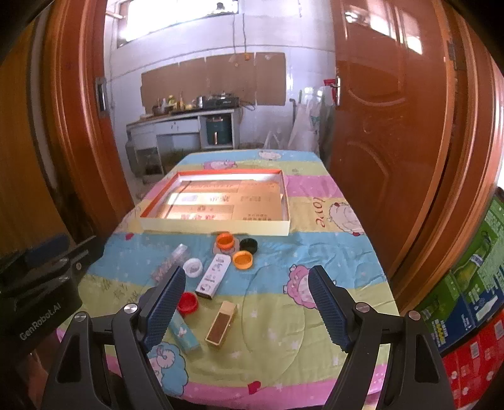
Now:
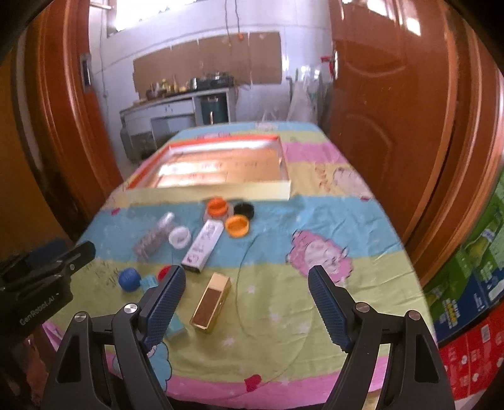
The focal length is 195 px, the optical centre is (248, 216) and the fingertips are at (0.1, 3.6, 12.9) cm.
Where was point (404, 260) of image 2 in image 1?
[386, 290]
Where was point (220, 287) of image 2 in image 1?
[229, 312]
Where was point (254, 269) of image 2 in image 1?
[256, 297]
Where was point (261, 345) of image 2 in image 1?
[261, 358]
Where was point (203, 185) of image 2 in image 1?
[211, 219]
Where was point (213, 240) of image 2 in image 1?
[222, 271]
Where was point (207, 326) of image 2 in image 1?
[219, 343]
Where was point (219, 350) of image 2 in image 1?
[228, 362]
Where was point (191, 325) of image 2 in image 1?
[205, 341]
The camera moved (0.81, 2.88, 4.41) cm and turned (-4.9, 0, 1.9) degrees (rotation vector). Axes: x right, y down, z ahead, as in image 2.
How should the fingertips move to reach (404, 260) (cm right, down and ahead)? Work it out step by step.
Match in image 1: (386, 290)
Lens distortion: too large to triangulate
Estimated depth ≈ 19.5 cm
Right of the camera ≈ 21.0 cm
Down from the camera ≈ 6.0 cm
Offset = (right, down, depth) − fingertips = (21.0, 6.0, 19.5) − (0.1, 3.6, 12.9) = (20.9, 2.4, 6.6) cm
Between the fingers? no
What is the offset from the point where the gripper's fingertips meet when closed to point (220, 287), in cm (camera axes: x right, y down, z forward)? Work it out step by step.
Match in image 1: (229, 312)
Lens distortion: small
Corrected for the turn = (229, 312) rotated by (4.9, 0, -1.9) degrees = (233, 293)
Parallax in x = 233 − 220 = 13 px
Pixels from centre = 233 − 248 = -15 px
Depth = (focal length × move right − pixels from centre × move ahead) ÷ parallax = (195 × 0.81 − (-15) × 4.41) ÷ 13 = (157.95 − (-66.15)) ÷ 13 = 224.1 ÷ 13 = 17.2 cm
Right of the camera ≈ -2.6 cm
Down from the camera ≈ 6.6 cm
Offset = (right, down, depth) − fingertips = (-2.6, 6.6, 17.2) − (0.1, 3.6, 12.9) = (-2.7, 3.0, 4.3) cm
Between the fingers? no
